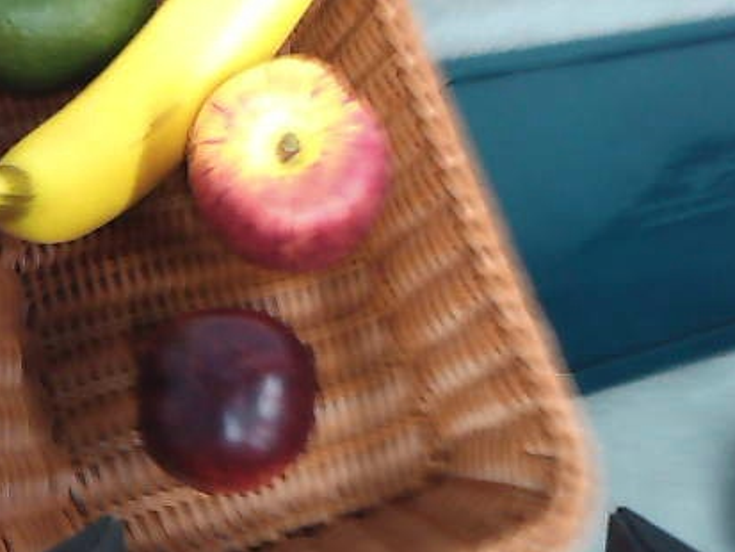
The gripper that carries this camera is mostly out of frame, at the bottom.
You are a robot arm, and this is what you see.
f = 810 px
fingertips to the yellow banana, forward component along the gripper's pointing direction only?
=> 6.7 inches.
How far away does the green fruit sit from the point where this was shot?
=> Roughly 10.9 inches from the viewpoint.
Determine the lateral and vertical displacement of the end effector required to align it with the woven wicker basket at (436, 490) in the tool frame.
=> You'd move 0.9 inches right and 3.4 inches down.
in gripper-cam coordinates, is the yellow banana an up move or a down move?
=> Shift up.
